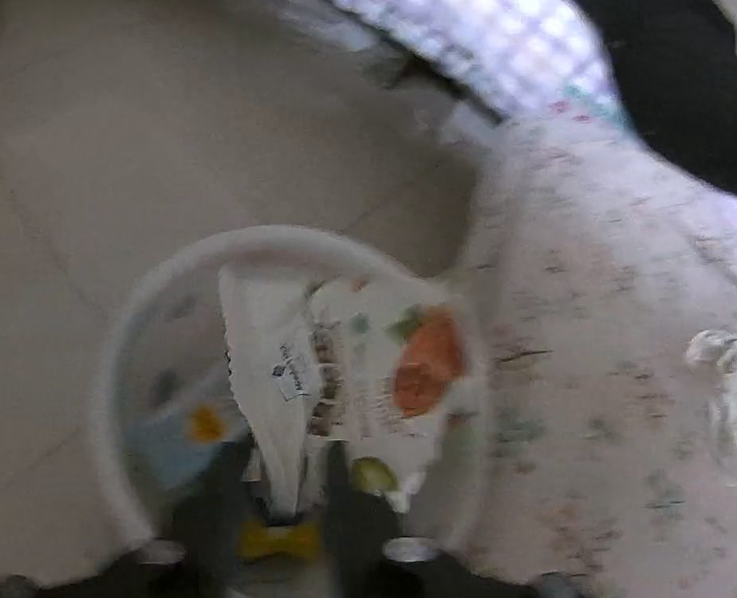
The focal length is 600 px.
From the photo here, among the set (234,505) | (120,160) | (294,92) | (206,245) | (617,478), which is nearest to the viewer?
(234,505)

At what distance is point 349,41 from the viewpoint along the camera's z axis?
841 millimetres

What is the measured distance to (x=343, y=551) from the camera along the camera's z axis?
0.234ft

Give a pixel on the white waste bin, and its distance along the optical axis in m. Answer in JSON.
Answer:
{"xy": [116, 401], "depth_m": 0.170}

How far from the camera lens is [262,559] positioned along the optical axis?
0.27 metres

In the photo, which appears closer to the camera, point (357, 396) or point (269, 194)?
point (357, 396)

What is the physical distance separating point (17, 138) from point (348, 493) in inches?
27.72

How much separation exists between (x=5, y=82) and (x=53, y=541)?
26.87 inches

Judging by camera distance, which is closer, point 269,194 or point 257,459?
point 257,459

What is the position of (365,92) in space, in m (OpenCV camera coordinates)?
(0.006, -0.387, 0.874)

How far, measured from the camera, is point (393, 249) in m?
0.69

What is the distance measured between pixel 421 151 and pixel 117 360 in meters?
0.75

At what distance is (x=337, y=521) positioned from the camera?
0.258 feet

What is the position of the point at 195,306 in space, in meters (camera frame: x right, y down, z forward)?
(-0.089, 0.003, 0.247)

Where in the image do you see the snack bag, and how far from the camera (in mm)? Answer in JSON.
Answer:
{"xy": [348, 361], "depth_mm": 121}

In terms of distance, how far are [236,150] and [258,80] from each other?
0.19 meters

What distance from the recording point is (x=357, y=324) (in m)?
0.13

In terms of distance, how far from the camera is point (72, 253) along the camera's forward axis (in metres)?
0.49

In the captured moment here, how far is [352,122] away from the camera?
31.84 inches
